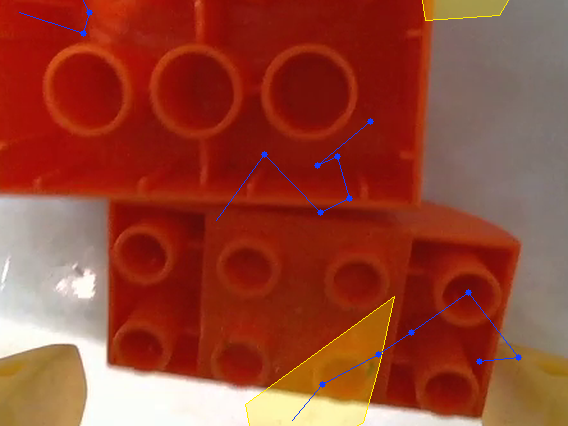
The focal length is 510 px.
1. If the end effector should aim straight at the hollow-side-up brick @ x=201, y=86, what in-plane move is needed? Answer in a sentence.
The alignment correction needed for the hollow-side-up brick @ x=201, y=86 in the tool frame is 1.3 centimetres to the left and 5.1 centimetres up.
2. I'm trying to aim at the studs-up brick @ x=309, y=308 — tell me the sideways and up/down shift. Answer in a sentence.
Centering the claw on the studs-up brick @ x=309, y=308 means moving it 0.4 centimetres to the right and 2.1 centimetres up.
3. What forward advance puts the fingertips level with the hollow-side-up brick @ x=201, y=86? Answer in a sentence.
The remaining forward travel before the fingers are even with the hollow-side-up brick @ x=201, y=86 is 0.9 centimetres.
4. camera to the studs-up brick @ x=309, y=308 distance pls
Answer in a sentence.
From the viewpoint of this photo, the studs-up brick @ x=309, y=308 is 7.8 centimetres away.
